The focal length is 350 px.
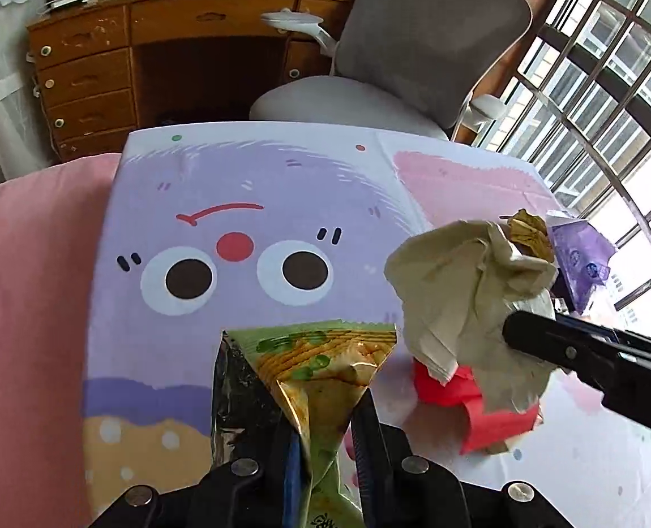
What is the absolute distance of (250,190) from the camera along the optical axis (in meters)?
0.34

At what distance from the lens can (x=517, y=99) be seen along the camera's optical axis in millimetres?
857

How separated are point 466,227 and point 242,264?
18.7 centimetres

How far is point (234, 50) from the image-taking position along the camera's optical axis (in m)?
0.96

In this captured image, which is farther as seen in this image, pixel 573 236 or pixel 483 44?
pixel 483 44

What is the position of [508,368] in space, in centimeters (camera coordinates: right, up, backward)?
(9.9, -5.3, -16.3)

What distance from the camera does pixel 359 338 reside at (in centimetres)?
11.1

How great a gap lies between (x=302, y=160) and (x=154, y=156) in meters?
0.17

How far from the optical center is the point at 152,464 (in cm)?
18.5

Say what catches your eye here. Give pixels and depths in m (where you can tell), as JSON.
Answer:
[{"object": "green snack wrapper", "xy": [311, 380], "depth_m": 0.099}, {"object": "cartoon tablecloth", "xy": [209, 182], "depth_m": 0.339}, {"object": "wooden desk", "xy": [175, 35], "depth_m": 0.825}, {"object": "grey office chair", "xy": [424, 41], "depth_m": 0.779}, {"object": "barred window", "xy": [650, 69]}]

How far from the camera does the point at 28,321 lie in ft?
1.10

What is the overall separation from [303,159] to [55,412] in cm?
41.5

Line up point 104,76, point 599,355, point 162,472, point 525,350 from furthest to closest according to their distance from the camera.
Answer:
point 104,76 → point 162,472 → point 525,350 → point 599,355

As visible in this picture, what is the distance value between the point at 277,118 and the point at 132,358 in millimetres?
684

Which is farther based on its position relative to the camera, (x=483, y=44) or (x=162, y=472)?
(x=483, y=44)

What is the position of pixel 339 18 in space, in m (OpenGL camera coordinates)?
(0.044, 0.756, -0.867)

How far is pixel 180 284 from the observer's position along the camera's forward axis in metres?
0.27

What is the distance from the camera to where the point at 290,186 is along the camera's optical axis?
35.7 cm
